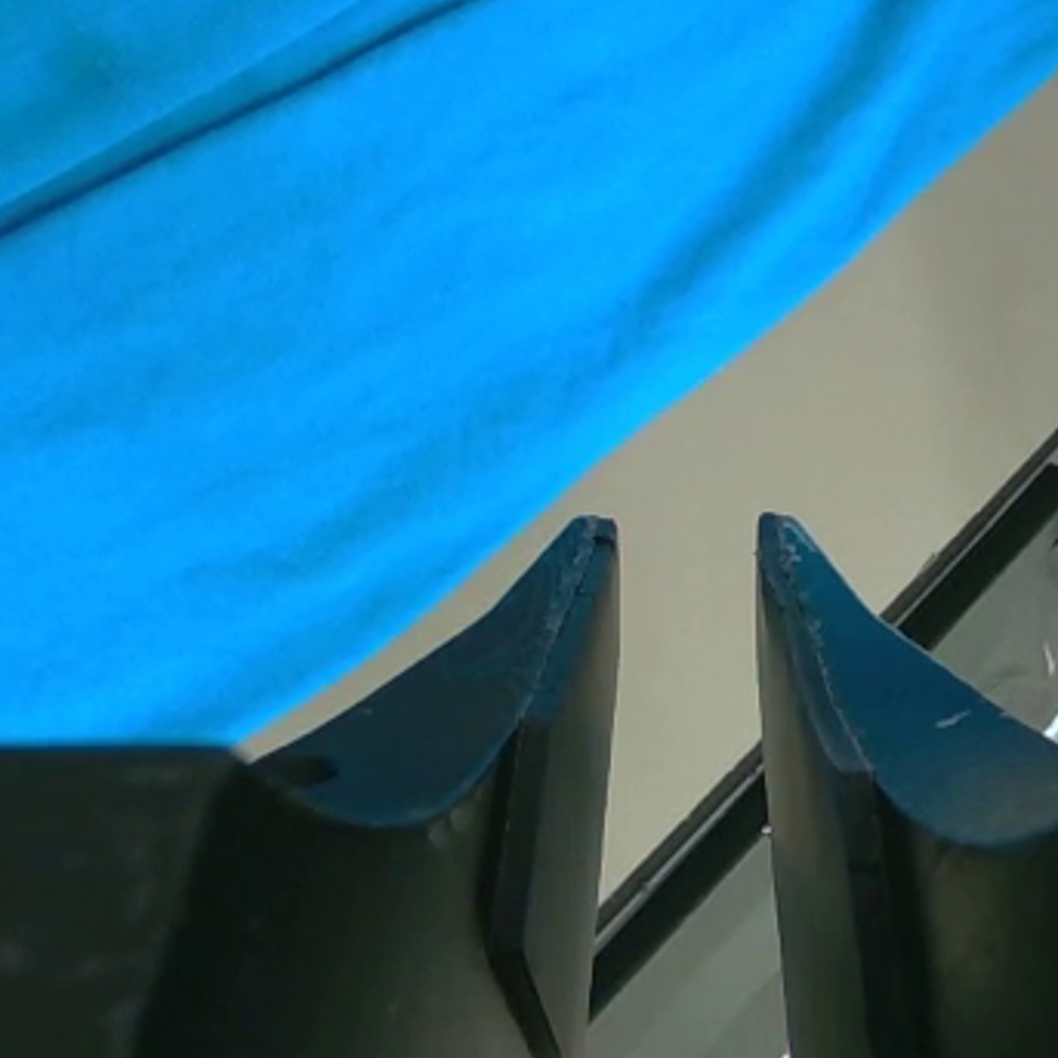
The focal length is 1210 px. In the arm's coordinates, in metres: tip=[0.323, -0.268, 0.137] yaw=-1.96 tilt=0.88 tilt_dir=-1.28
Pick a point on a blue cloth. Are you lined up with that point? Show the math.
Blue cloth: pixel (266, 94)
Spot straight below the gripper: (271, 334)
Offset right in the picture ≈ 0.005 m
Offset up in the picture ≈ 0.044 m
Picture right, in the arm's axes = (cos(yaw), sin(yaw)) = (cos(-1.96), sin(-1.96)) = (-0.379, -0.925)
Picture up, in the arm's axes = (-sin(yaw), cos(yaw)) = (0.925, -0.379)
Move = offset right × picture right + offset up × picture up = 0.005 × (-0.379, -0.925) + 0.044 × (0.925, -0.379) = (0.039, -0.021) m
Target = tip + move = (0.323, -0.268) + (0.039, -0.021) = (0.362, -0.289) m
Length of the move = √(0.039² + (-0.021)²) = 0.044 m
Lined up (within 0.02 m)? 0.044 ≥ 0.02, so no
